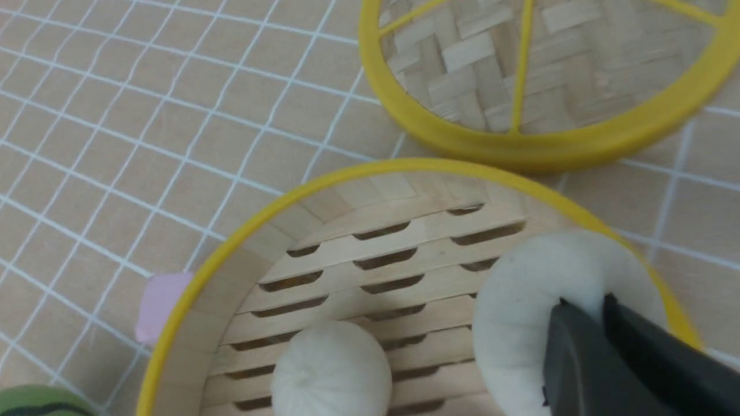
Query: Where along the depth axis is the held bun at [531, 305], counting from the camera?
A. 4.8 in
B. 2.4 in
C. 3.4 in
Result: A. 4.8 in
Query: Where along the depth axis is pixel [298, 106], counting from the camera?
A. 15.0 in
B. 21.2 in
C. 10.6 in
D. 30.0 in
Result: A. 15.0 in
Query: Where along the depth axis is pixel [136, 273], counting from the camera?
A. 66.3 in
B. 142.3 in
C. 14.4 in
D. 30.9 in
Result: C. 14.4 in
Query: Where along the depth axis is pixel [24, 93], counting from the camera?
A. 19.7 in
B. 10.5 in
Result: A. 19.7 in
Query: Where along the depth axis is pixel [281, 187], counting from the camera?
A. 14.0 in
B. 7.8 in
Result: A. 14.0 in
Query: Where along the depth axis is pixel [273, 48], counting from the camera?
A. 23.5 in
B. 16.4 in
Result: B. 16.4 in
